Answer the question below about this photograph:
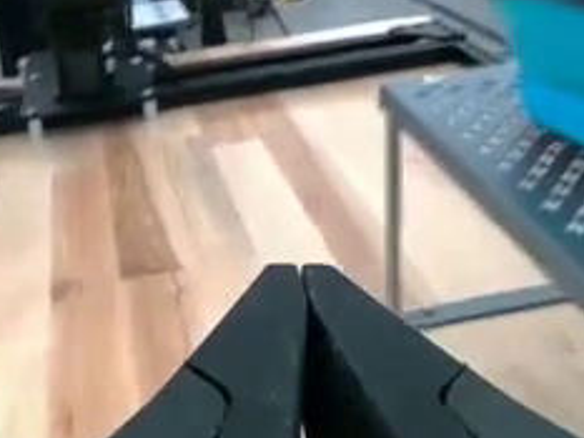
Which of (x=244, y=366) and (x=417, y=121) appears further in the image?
(x=417, y=121)

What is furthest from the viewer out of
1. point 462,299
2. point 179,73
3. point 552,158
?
point 179,73

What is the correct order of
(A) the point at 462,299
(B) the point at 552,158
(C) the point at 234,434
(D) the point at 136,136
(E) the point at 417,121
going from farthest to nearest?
1. (D) the point at 136,136
2. (A) the point at 462,299
3. (E) the point at 417,121
4. (B) the point at 552,158
5. (C) the point at 234,434

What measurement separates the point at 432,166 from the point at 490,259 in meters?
0.14

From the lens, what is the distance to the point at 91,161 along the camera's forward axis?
68.1 centimetres

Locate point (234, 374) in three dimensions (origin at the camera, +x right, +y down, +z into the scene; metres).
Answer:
(-0.005, 0.014, 0.072)

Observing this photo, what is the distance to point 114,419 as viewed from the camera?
40.0 cm

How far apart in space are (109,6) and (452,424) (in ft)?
2.34

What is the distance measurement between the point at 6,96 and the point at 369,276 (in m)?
0.47

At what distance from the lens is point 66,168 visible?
26.31 inches

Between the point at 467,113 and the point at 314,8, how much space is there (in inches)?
158.91

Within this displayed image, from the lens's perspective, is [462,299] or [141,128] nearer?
[462,299]

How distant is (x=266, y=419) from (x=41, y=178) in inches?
24.69

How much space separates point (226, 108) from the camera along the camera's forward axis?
77.3cm

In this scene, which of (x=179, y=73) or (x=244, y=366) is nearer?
(x=244, y=366)

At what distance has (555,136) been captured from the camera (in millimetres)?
326

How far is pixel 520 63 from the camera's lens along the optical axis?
304 mm

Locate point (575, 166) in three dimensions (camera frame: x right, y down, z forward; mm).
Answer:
(101, -19, 301)

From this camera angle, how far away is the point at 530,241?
0.27 m

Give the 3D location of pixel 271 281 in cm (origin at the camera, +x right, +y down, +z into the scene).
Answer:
(-0.3, 0.7, 9.7)

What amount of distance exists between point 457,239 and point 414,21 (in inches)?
17.79

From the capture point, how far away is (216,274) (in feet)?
1.68

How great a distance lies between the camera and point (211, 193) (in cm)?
61.3
